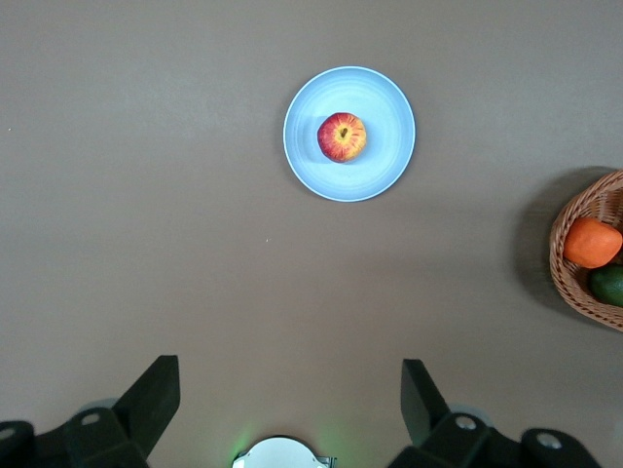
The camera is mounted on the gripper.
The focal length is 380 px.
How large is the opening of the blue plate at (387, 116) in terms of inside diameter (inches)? 7.4 inches
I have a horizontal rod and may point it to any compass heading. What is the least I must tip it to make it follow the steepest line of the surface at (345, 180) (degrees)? 15°
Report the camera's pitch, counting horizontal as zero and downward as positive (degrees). 77°
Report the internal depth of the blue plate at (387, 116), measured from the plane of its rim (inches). 0.7 inches
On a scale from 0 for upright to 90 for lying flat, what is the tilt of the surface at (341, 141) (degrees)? 87°
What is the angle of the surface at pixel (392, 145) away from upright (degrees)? 72°
